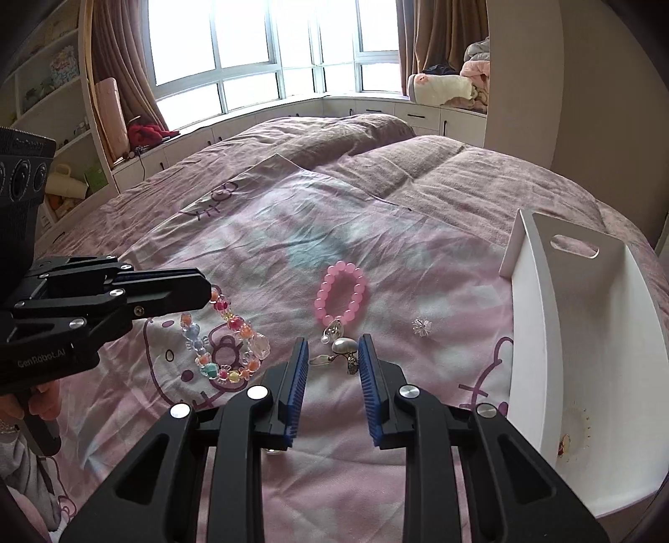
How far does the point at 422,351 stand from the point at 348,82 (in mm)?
2908

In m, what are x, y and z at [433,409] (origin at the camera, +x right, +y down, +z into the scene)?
(0.031, 0.042, 0.069)

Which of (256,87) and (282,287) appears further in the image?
(256,87)

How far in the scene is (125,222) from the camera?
0.546 meters

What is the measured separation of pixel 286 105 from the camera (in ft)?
5.433

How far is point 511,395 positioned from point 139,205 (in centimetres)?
95.3

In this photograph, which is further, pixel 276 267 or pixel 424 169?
pixel 424 169

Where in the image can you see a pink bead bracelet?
(343, 295)

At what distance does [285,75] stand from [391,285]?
2832mm

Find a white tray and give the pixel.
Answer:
(586, 334)

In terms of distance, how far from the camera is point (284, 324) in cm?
26.6

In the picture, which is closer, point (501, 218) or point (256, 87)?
point (501, 218)

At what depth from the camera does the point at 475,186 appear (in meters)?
0.465

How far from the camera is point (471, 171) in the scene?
1.721 feet

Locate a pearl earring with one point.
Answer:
(344, 349)

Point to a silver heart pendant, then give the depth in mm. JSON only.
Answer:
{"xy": [333, 331], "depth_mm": 257}

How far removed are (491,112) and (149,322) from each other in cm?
146.3

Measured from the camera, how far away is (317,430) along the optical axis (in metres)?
0.198

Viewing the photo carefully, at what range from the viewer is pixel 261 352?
158 millimetres

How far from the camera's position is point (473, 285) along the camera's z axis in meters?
0.277

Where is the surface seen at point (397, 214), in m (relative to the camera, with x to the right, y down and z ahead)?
(0.097, -0.098, 0.382)
